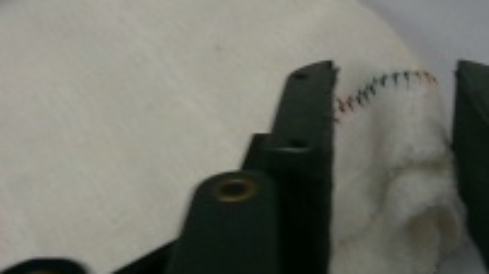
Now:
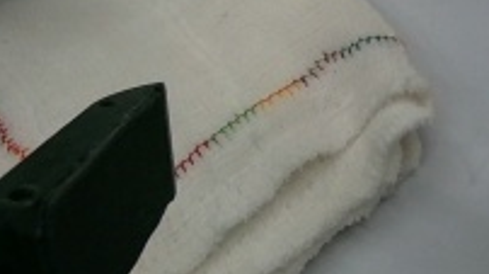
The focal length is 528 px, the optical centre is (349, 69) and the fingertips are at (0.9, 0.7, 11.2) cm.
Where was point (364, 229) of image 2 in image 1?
out of view
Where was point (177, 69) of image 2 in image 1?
[164, 122]
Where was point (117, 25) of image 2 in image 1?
[90, 60]
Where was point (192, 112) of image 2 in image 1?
[183, 181]
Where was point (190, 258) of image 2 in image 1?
out of view
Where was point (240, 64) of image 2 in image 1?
[239, 116]
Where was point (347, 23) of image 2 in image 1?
[363, 57]
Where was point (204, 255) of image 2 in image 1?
out of view
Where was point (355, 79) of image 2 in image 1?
[373, 133]
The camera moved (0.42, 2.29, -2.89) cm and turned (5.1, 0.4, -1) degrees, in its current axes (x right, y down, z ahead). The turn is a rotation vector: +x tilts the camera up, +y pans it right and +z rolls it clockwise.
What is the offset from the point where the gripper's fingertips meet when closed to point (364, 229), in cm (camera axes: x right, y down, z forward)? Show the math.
Same point in image 1: out of view, so can't triangulate
Estimated depth ≈ 13.4 cm
Right of the camera = (x - centre x) · depth / focal length = (364 - 349) · 13.4 / 528 = 0.4 cm
Down from the camera = (y - centre y) · depth / focal length = (229 - 69) · 13.4 / 528 = 4.1 cm
From the fingertips = (right, down, depth) - fingertips = (0.4, 4.1, 13.4) - (0.9, 0.7, 11.2) = (-0.5, 3.4, 2.2) cm
Would closing now pinch that exact spot? no
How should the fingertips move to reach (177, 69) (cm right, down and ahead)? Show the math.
Same point in image 1: (164, 122)
Lens distortion: small
Corrected for the turn = (164, 122) rotated by (-5.1, -0.4, 1) degrees = (156, 167)
Parallax in y = 167 - 69 = 98 px
Pixels from centre = 167 - 69 = 98 px
Depth = (focal length · move down - pixels from centre · move ahead) / parallax = (528 · 2.29 - 98 · (-2.89)) / 98 = (1209.12 - (-283.22)) / 98 = 1492.34 / 98 = 15.2 cm
Right of the camera = (x - centre x) · depth / focal length = (177 - 349) · 15.2 / 528 = -5.0 cm
Down from the camera = (y - centre y) · depth / focal length = (69 - 69) · 15.2 / 528 = 0.0 cm
From the fingertips = (right, down, depth) - fingertips = (-5.0, 0.0, 15.2) - (0.9, 0.7, 11.2) = (-5.9, -0.7, 4.0) cm
Would closing now pinch that exact spot? no
